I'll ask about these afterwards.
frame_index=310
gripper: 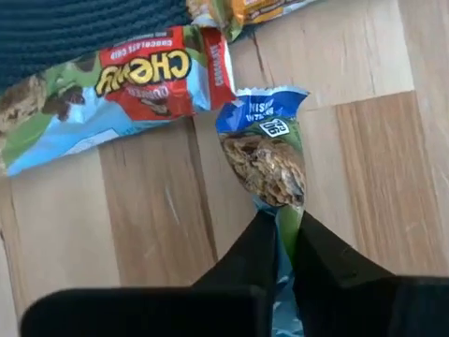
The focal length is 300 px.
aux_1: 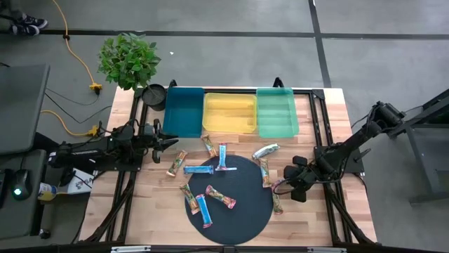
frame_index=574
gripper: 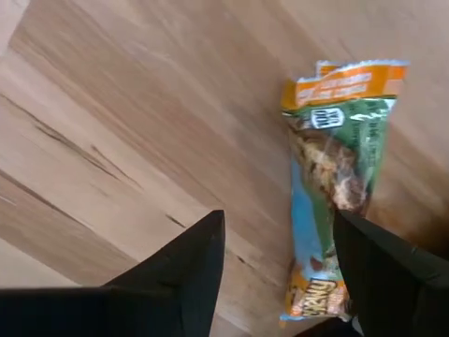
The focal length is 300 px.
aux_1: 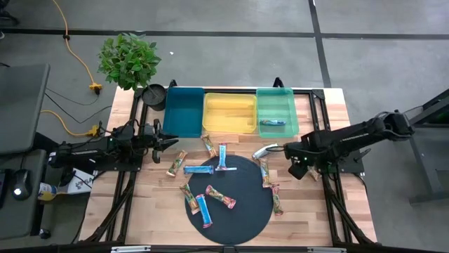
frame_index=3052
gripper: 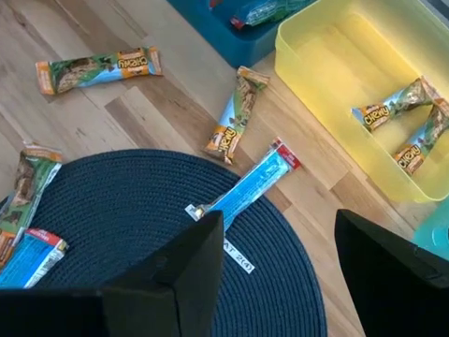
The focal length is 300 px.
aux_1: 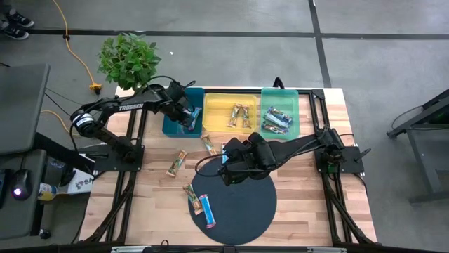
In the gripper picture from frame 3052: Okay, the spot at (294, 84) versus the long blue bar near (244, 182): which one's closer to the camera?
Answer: long blue bar near (244, 182)
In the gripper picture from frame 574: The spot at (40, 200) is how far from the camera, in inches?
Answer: 6.3
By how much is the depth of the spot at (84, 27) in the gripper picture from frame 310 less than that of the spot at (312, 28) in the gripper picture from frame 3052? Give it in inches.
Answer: 9.9
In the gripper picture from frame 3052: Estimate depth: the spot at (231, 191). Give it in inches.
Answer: 12.4
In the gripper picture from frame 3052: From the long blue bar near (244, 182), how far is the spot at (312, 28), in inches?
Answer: 9.2
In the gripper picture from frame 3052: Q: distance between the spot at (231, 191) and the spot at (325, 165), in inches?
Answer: 5.0
